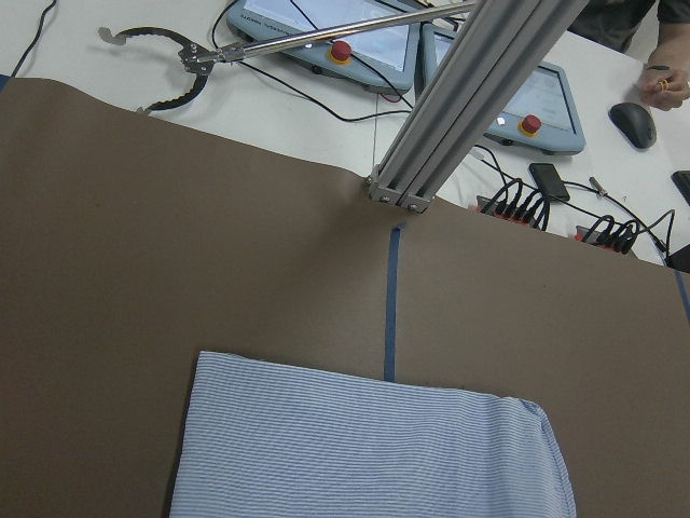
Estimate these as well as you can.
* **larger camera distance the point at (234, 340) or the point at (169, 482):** The point at (234, 340).
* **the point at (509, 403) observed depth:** 456 mm.
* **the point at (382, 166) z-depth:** 518 mm.
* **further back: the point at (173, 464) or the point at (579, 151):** The point at (579, 151).
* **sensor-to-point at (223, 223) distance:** 468 mm.
